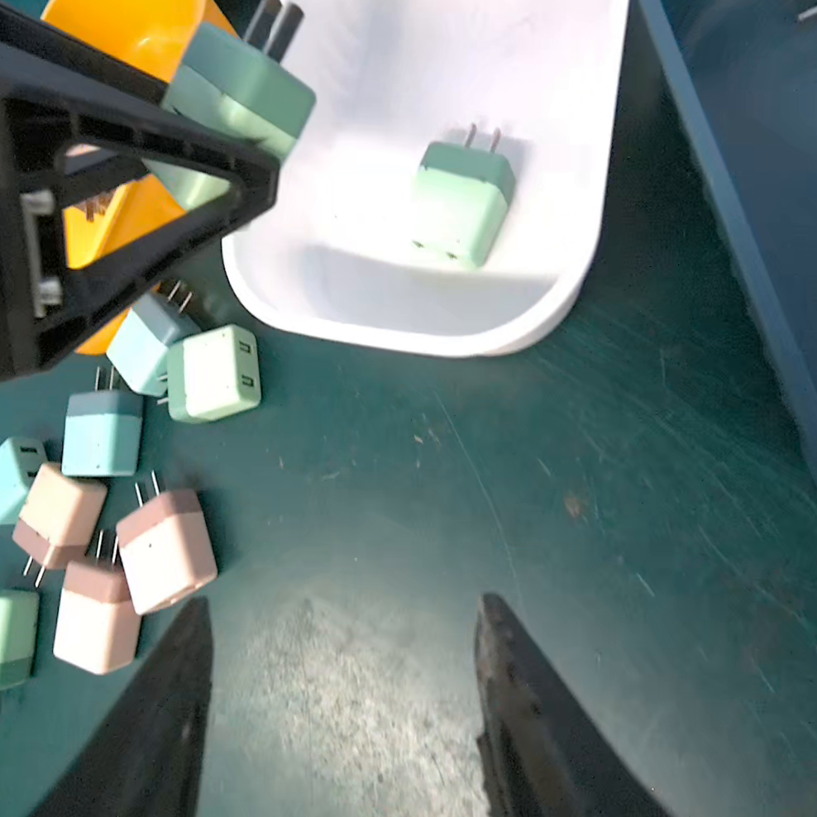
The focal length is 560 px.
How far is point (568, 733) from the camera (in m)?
0.069
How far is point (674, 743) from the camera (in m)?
0.195
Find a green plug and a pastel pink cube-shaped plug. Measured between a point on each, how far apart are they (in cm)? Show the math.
Green plug: pixel (465, 179), depth: about 25.5 cm
Pastel pink cube-shaped plug: pixel (162, 537), depth: about 28.6 cm
Gap across the image: about 22.1 cm
Depth gap = 28.6 - 25.5 = 3.1 cm
Distance = sqrt(gap across the image^2 + depth gap^2) = sqrt(22.1^2 + 3.1^2) = 22.3 cm
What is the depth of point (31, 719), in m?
0.328
